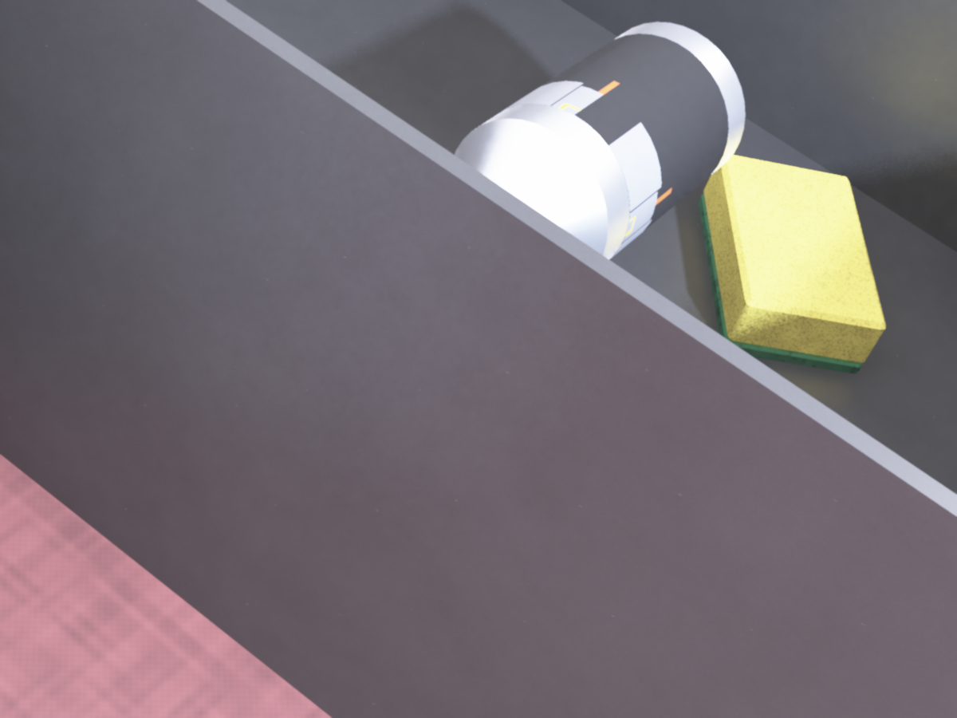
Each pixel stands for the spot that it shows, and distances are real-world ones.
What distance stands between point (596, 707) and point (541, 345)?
0.377 feet

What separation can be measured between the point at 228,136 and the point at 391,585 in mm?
140

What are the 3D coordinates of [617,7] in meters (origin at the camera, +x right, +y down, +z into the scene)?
(0.067, -0.170, 0.836)

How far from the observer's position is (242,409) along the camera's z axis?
0.49m

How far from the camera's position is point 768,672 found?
1.395 feet

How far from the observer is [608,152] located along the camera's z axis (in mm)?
600

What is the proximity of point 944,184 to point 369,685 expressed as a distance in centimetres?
39.5

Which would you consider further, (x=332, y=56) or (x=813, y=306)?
(x=332, y=56)

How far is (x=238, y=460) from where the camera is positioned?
509 mm

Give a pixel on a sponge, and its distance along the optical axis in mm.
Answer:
(789,265), 711 mm

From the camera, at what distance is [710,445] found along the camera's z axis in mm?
398

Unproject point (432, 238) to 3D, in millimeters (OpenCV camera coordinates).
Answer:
(-11, -29, 415)

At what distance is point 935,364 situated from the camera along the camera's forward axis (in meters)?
0.74

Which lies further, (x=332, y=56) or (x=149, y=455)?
(x=332, y=56)

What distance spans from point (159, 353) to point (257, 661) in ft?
0.38

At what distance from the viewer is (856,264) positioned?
0.72 m

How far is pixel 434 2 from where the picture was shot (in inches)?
32.46

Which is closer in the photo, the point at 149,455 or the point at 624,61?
the point at 149,455
